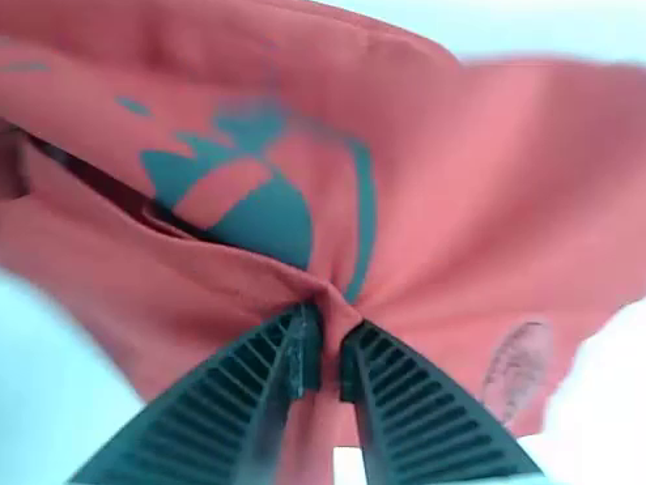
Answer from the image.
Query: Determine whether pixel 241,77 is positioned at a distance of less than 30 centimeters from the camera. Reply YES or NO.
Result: YES.
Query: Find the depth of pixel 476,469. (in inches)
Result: Somewhere near 3.3 inches.
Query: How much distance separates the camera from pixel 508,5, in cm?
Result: Pixel 508,5 sits about 17.5 centimeters away.
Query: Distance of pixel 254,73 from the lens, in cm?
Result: It's 15.5 centimeters away.
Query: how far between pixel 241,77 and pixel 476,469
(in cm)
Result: approx 11.3 centimeters
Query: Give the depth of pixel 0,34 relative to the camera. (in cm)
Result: Close to 15.8 centimeters.
